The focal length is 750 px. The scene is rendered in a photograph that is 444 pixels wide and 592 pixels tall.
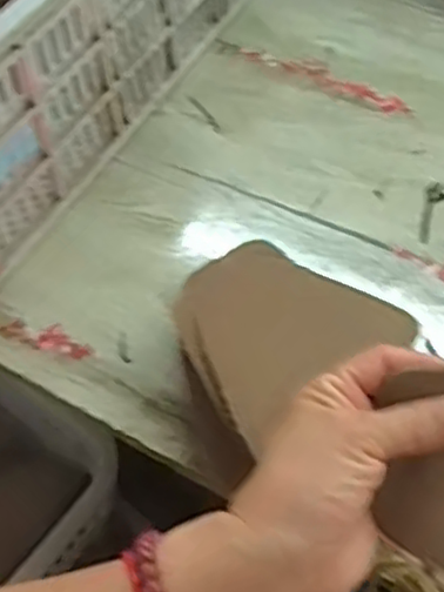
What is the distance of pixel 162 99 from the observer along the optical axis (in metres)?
0.674

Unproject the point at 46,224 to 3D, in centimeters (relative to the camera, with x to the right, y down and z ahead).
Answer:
(-13.7, -5.7, 59.6)

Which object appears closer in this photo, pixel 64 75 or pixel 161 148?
pixel 64 75

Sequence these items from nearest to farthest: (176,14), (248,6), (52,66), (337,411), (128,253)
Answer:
1. (337,411)
2. (52,66)
3. (128,253)
4. (176,14)
5. (248,6)

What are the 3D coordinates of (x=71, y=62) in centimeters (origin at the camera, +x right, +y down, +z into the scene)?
(-11.1, -17.1, 54.2)

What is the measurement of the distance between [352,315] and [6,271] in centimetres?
26.2

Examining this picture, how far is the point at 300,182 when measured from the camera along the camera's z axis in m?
0.615

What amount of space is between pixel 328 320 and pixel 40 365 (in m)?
0.202

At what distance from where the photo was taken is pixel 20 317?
0.560 metres

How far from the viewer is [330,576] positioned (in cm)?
31.9

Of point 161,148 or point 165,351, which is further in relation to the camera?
point 161,148

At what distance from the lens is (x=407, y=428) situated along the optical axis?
1.079 ft

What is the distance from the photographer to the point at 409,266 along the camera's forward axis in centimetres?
56.6

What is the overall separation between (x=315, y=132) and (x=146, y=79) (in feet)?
0.513

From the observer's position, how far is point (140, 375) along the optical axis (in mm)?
524

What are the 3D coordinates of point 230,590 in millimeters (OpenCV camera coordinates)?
(4, 111, 306)

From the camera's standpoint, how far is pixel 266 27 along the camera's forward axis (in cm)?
74.6

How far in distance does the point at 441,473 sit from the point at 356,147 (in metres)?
0.362

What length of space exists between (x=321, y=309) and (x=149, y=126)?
27.3cm

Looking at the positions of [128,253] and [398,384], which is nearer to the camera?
[398,384]

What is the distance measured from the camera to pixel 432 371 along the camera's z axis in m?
0.344

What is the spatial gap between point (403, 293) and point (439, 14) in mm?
355

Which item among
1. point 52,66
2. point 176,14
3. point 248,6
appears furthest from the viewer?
point 248,6
